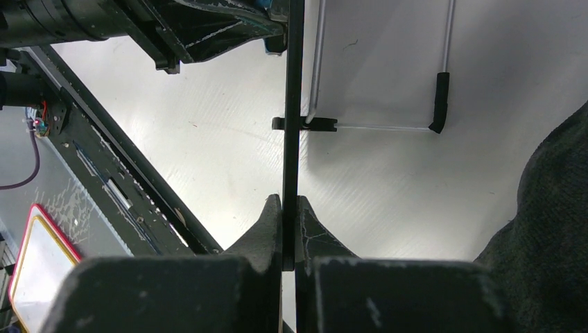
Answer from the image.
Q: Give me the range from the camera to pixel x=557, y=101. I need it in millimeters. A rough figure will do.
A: 232 millimetres
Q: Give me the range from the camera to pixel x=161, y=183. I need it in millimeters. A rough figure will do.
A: 462 millimetres
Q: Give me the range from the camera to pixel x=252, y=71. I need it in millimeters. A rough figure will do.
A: 359 millimetres
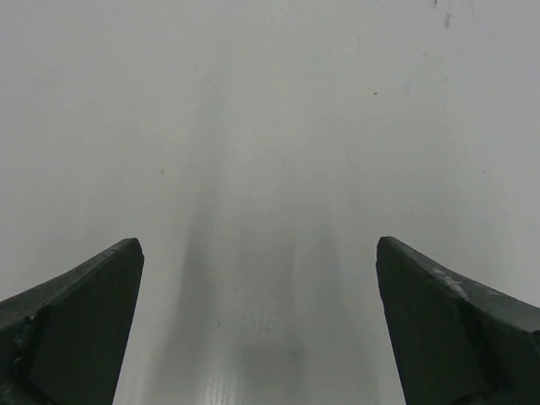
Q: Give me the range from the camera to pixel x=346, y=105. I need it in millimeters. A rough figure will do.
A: 221 millimetres
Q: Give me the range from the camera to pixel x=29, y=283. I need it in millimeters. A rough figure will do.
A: 202 millimetres
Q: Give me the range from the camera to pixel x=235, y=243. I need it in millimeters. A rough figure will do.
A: 201 millimetres
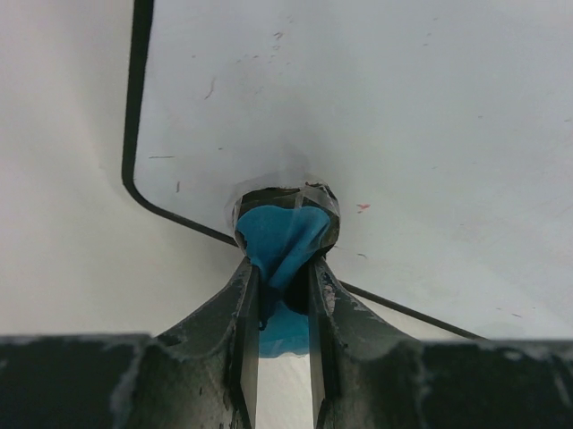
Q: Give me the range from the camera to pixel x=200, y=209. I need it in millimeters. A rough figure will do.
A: 195 millimetres
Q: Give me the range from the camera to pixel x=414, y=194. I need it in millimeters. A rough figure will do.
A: 159 millimetres
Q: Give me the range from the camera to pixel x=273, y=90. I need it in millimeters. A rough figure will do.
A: 146 millimetres
